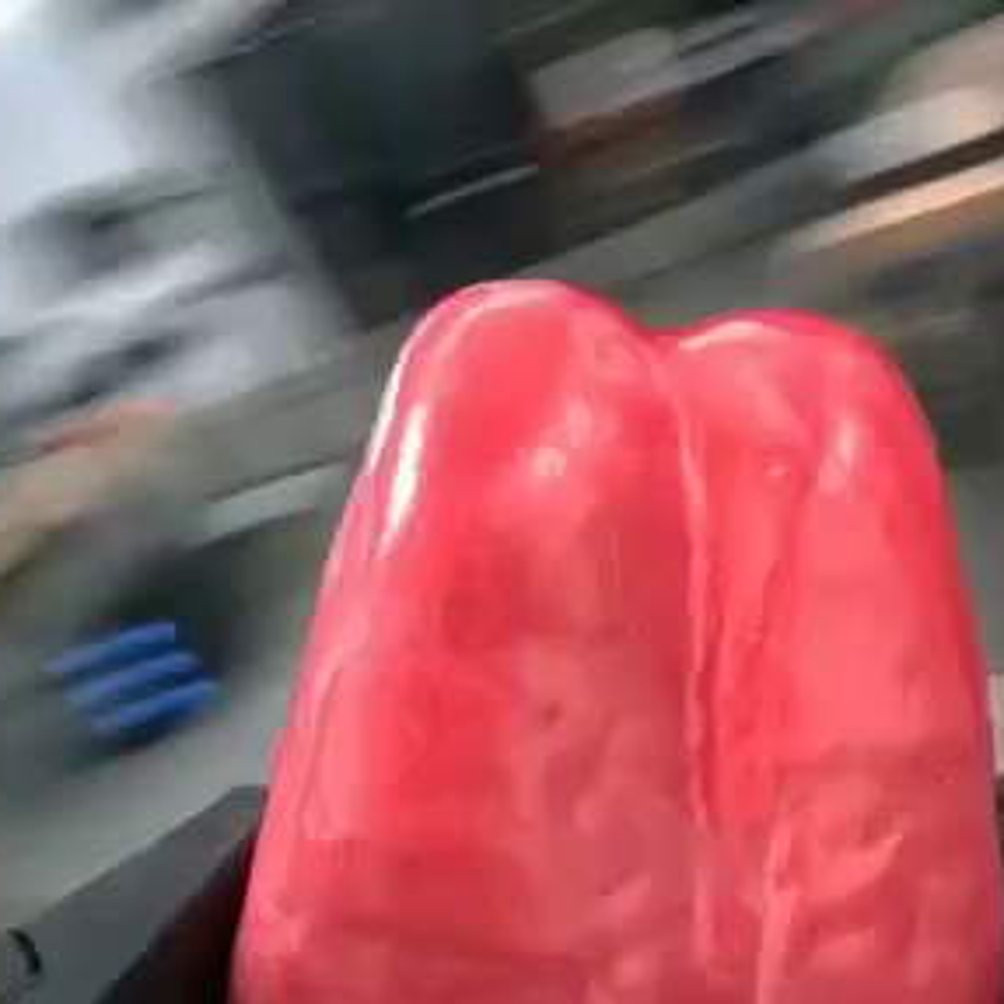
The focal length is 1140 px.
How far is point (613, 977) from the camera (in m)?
0.073
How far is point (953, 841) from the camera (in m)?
0.076
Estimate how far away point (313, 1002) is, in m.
0.075
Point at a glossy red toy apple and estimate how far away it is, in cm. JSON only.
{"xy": [620, 984], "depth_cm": 7.3}
